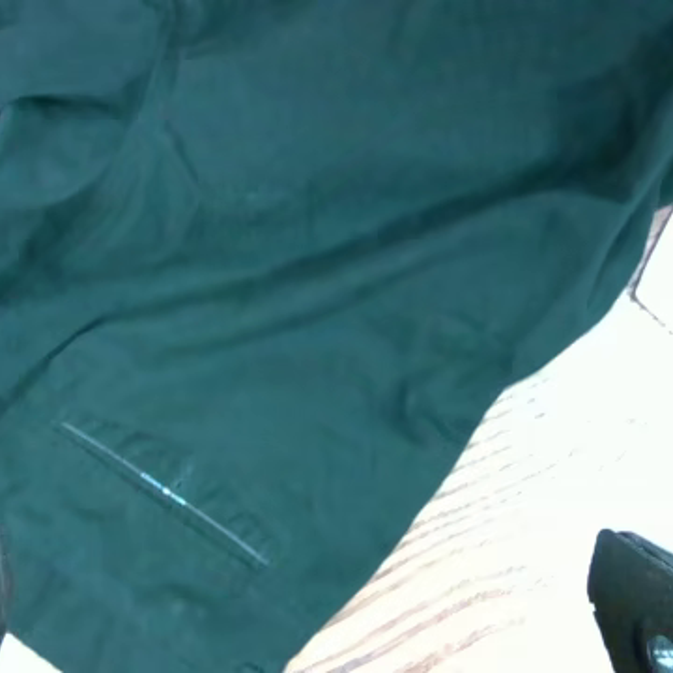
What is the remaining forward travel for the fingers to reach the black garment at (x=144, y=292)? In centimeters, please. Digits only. 22.0
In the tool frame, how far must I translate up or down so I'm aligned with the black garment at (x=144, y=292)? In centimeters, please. 3.8 down
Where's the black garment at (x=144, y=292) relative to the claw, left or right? left
